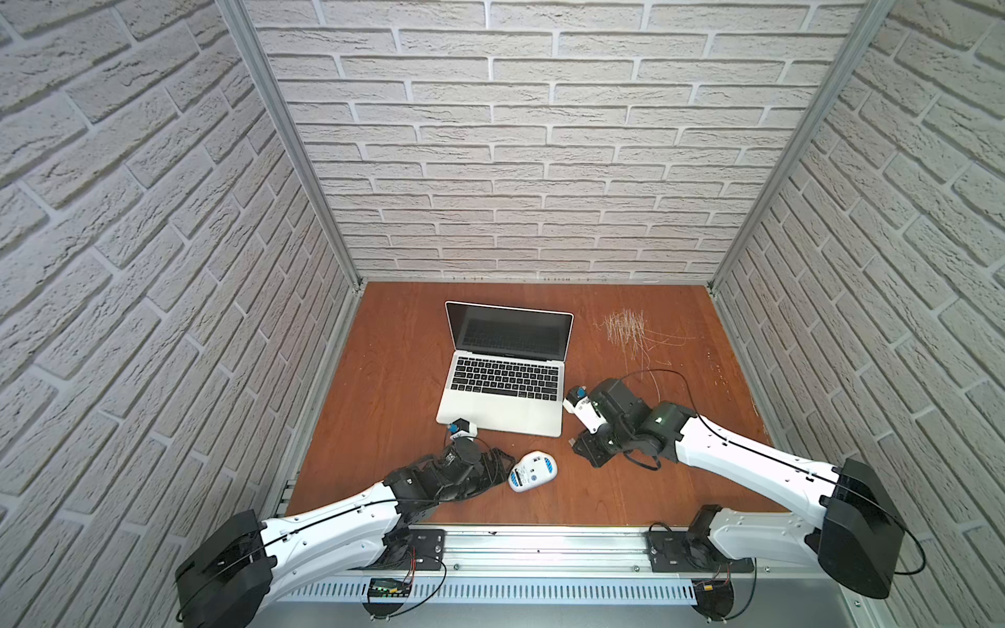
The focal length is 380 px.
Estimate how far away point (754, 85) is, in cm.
81.9
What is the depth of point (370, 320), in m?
1.143
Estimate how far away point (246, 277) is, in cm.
76.1
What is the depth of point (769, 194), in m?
0.990
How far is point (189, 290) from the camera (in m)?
0.630
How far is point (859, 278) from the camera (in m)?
0.743
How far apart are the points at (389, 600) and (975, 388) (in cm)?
102.6
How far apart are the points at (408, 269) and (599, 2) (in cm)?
85.0
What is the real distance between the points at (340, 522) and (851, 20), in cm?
125.0
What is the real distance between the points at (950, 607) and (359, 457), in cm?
108.7
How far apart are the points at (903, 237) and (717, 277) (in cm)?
56.6
